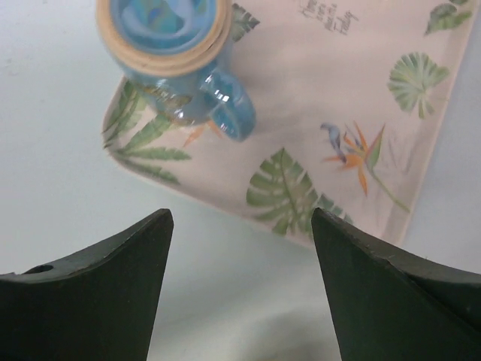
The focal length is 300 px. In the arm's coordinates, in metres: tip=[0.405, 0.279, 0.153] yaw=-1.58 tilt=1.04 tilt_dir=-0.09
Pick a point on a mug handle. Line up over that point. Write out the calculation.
Mug handle: pixel (233, 114)
Where the gripper would land: (224, 220)
Error right in the picture: about -0.001 m
Error up in the picture: about 0.070 m
Picture right, in the arm's axes = (cos(yaw), sin(yaw)) = (cos(-1.58), sin(-1.58)) = (-0.009, -1.000)
Picture up, in the arm's axes = (-sin(yaw), cos(yaw)) = (1.000, -0.009)
Move = error right * picture right + error up * picture up = -0.001 * (-0.009, -1.000) + 0.070 * (1.000, -0.009) = (0.070, 0.000) m
Goal = tip + move = (0.405, 0.279) + (0.070, 0.000) = (0.475, 0.279) m
Length of the move = sqrt(0.070^2 + 0.000^2) = 0.070 m
Lined up already (within 0.02 m)? 0.070 >= 0.02, so no
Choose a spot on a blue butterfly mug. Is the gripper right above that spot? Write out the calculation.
Blue butterfly mug: pixel (170, 45)
Where the gripper would land: (224, 220)
Error right in the picture: about -0.041 m
Error up in the picture: about 0.102 m
Picture right, in the arm's axes = (cos(yaw), sin(yaw)) = (cos(-1.58), sin(-1.58)) = (-0.009, -1.000)
Picture up, in the arm's axes = (-sin(yaw), cos(yaw)) = (1.000, -0.009)
Move = error right * picture right + error up * picture up = -0.041 * (-0.009, -1.000) + 0.102 * (1.000, -0.009) = (0.102, 0.040) m
Goal = tip + move = (0.405, 0.279) + (0.102, 0.040) = (0.507, 0.319) m
Length of the move = sqrt(0.102^2 + 0.040^2) = 0.110 m
Lined up (within 0.02 m)? 0.110 >= 0.02, so no
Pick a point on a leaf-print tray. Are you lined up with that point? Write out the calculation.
Leaf-print tray: pixel (348, 79)
Where the gripper would land: (224, 220)
Error right in the picture: about 0.127 m
Error up in the picture: about 0.145 m
Picture right, in the arm's axes = (cos(yaw), sin(yaw)) = (cos(-1.58), sin(-1.58)) = (-0.009, -1.000)
Picture up, in the arm's axes = (-sin(yaw), cos(yaw)) = (1.000, -0.009)
Move = error right * picture right + error up * picture up = 0.127 * (-0.009, -1.000) + 0.145 * (1.000, -0.009) = (0.144, -0.128) m
Goal = tip + move = (0.405, 0.279) + (0.144, -0.128) = (0.549, 0.151) m
Length of the move = sqrt(0.144^2 + (-0.128)^2) = 0.193 m
Lined up (within 0.02 m)? 0.193 >= 0.02, so no
